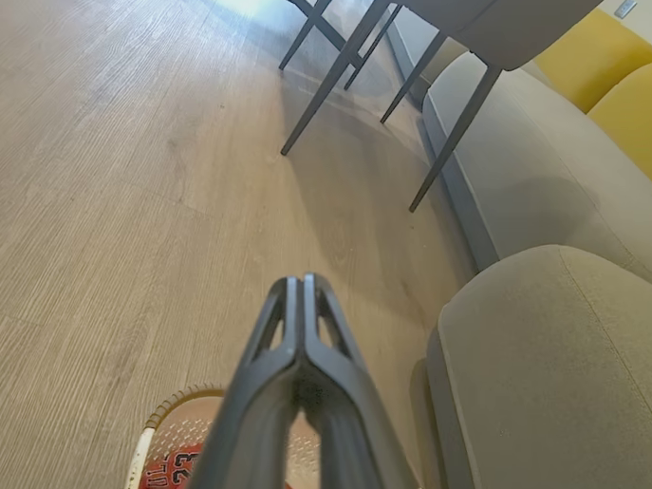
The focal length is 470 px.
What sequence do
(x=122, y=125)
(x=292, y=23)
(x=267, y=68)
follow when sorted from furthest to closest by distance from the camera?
(x=292, y=23) > (x=267, y=68) > (x=122, y=125)

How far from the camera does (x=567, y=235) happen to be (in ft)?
3.14

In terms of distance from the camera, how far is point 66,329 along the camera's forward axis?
57.1cm

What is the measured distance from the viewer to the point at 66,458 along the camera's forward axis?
0.47m

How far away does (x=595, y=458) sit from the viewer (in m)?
0.48

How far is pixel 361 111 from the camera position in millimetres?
1584

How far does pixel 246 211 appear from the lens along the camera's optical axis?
91.0cm

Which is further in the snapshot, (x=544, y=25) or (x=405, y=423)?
(x=544, y=25)

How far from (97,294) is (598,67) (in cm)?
206.8

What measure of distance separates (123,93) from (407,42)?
1.48 m

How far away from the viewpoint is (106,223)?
71.7 centimetres

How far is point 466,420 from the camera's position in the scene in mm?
643

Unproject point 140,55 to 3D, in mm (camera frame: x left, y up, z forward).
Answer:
(454, 463, 1102)

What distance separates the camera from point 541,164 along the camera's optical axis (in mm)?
1100

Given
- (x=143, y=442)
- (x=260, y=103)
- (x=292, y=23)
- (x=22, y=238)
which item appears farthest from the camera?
(x=292, y=23)

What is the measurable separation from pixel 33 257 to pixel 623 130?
6.230ft

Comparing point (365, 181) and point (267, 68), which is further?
point (267, 68)

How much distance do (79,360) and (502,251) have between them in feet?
2.96

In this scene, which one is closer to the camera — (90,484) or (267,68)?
(90,484)

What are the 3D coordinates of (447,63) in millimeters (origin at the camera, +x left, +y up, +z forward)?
(-467, 705, 1786)

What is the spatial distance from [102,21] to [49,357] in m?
0.94

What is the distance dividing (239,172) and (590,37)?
5.933 feet

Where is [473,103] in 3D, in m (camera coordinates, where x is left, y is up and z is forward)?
(-0.361, 0.351, 1.145)
